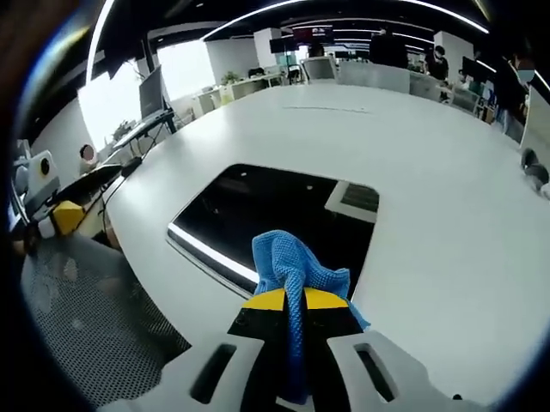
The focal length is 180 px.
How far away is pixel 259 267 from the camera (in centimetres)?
13.4

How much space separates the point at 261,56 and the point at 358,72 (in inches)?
248.09

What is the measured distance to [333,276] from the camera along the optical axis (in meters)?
0.110

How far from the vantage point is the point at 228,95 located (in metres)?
3.322

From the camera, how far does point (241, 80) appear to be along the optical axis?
3.741m

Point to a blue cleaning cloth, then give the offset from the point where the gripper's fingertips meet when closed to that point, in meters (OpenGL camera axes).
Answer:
(294,266), offset (-0.006, 0.016, 0.010)

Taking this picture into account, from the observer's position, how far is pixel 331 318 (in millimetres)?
69

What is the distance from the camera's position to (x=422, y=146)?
0.866 feet

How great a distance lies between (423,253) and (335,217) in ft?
0.317

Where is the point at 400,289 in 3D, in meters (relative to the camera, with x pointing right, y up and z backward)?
(0.093, -0.066, -0.115)

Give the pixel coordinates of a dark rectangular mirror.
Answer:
(275, 210)

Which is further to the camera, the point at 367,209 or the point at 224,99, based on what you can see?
the point at 224,99

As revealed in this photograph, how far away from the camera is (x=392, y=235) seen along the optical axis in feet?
0.501

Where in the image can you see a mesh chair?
(94, 335)

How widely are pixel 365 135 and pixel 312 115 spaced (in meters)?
0.181

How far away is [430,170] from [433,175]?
13 millimetres

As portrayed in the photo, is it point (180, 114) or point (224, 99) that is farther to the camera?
point (180, 114)

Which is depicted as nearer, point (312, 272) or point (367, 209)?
point (312, 272)

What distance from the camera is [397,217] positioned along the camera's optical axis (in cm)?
16.6

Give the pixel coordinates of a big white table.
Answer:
(447, 206)

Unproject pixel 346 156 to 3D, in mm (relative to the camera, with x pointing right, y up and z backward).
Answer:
(93, 80, -260)
